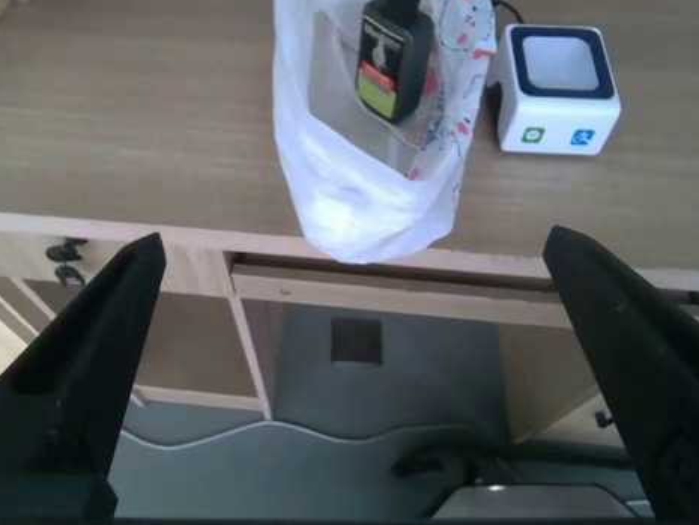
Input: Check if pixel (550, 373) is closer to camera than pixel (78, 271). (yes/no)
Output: No
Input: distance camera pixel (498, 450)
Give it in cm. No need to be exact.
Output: 99 cm
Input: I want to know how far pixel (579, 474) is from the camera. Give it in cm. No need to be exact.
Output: 102 cm
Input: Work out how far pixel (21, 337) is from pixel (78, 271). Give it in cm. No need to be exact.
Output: 28 cm
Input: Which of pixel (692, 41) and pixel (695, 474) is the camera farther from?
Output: Pixel (692, 41)
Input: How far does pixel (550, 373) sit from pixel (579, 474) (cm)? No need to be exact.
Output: 31 cm
